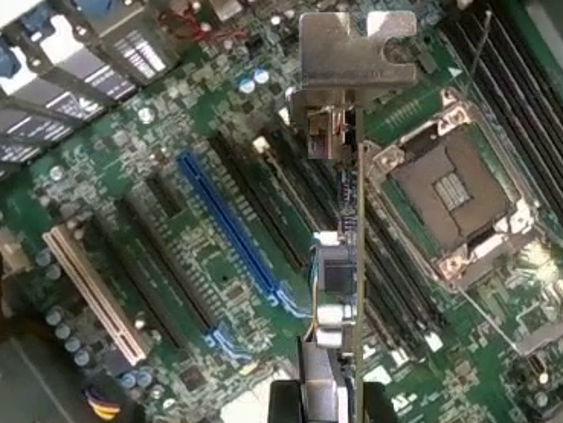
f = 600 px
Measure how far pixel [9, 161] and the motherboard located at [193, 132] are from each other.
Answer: 9.5 cm
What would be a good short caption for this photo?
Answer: Expansion card held above a motherboard
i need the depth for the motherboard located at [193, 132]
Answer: 33.3 cm
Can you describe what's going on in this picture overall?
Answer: A gripper at the bottom of the view holds a computer expansion card with a metal bracket, seen edge-on. Below it is a green motherboard with a row of expansion slots and a square processor socket, along with many small electronic parts.
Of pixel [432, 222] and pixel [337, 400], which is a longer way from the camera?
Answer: Pixel [432, 222]
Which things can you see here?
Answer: I can see a green motherboard, expansion slots including a blue one, a processor socket, long dark slots beside it, a card with a metal bracket, some colored wires and dark gripper fingers.
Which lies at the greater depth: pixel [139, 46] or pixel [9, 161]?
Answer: Pixel [9, 161]
